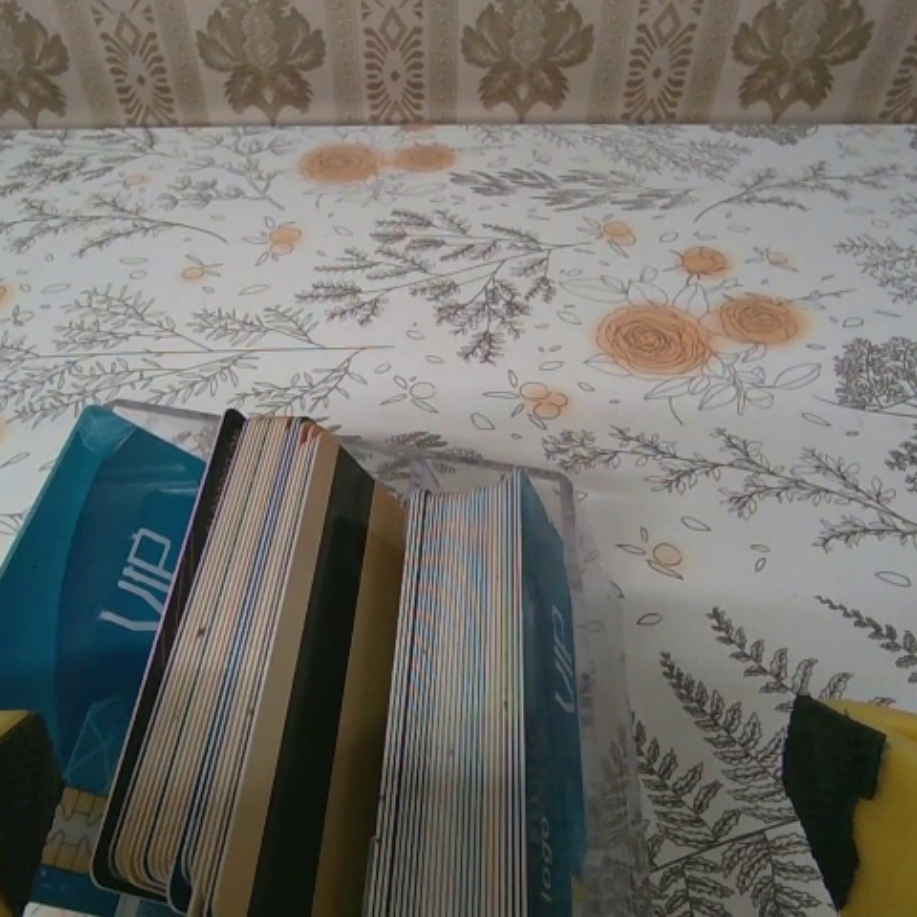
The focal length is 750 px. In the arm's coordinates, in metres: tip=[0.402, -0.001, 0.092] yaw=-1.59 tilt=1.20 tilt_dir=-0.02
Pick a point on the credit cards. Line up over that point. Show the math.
Credit cards: pixel (367, 667)
Where the gripper would land: (425, 802)
Gap right in the image: about -0.009 m
Gap up in the image: about 0.023 m
Image right, in the arm's axes = (cos(yaw), sin(yaw)) = (cos(-1.59), sin(-1.59)) = (-0.019, -1.000)
Image up, in the arm's axes = (-sin(yaw), cos(yaw)) = (1.000, -0.019)
Move = gap right * image right + gap up * image up = -0.009 * (-0.019, -1.000) + 0.023 * (1.000, -0.019) = (0.023, 0.009) m
New position = tip + move = (0.402, -0.001) + (0.023, 0.009) = (0.425, 0.008) m
Length of the move = sqrt(0.023^2 + 0.009^2) = 0.025 m
Lined up before moving (within 0.02 m)? 0.025 >= 0.02, so no
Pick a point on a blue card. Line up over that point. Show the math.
Blue card: pixel (83, 595)
Where the gripper would land: (425, 802)
Gap right in the image: about -0.059 m
Gap up in the image: about 0.034 m
Image right, in the arm's axes = (cos(yaw), sin(yaw)) = (cos(-1.59), sin(-1.59)) = (-0.019, -1.000)
Image up, in the arm's axes = (-sin(yaw), cos(yaw)) = (1.000, -0.019)
Move = gap right * image right + gap up * image up = -0.059 * (-0.019, -1.000) + 0.034 * (1.000, -0.019) = (0.035, 0.058) m
New position = tip + move = (0.402, -0.001) + (0.035, 0.058) = (0.437, 0.057) m
Length of the move = sqrt(0.035^2 + 0.058^2) = 0.068 m
Lined up before moving (within 0.02 m)? 0.068 >= 0.02, so no
